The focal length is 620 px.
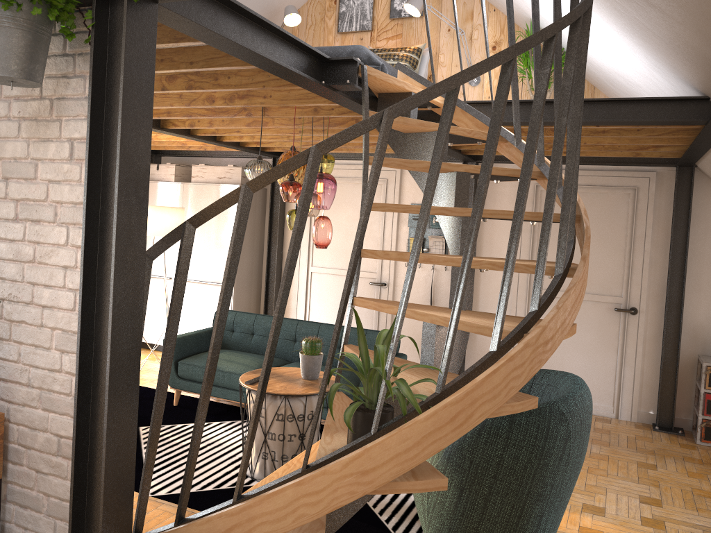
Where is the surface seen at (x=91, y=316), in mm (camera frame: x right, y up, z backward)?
(-832, -241, -1943)

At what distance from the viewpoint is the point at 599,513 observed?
3765 mm

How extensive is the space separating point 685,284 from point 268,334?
3.71 meters

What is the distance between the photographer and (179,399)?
550cm

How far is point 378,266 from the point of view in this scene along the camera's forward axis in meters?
6.67

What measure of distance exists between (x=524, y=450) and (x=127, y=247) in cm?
198

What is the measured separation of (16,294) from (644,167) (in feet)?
17.2

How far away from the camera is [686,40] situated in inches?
113

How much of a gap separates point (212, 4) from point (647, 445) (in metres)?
4.78

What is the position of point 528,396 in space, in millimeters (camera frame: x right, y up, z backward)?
(622, -564, -2219)

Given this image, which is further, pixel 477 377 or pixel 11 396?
pixel 11 396

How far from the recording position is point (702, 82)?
10.6 feet

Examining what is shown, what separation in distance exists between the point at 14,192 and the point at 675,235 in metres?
5.23

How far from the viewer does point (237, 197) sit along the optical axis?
78.7 inches

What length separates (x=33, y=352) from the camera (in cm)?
212

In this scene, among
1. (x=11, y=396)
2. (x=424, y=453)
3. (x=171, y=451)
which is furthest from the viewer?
(x=171, y=451)

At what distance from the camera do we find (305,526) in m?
2.10

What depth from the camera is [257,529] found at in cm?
193

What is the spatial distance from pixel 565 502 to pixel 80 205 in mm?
2555

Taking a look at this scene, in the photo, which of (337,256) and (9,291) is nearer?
(9,291)

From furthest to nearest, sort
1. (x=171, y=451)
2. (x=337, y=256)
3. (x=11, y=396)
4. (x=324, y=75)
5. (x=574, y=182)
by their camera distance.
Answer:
(x=337, y=256) > (x=171, y=451) > (x=324, y=75) > (x=574, y=182) > (x=11, y=396)

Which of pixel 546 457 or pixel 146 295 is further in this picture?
pixel 546 457

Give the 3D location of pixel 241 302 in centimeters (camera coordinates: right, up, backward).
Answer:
(-128, -70, -693)
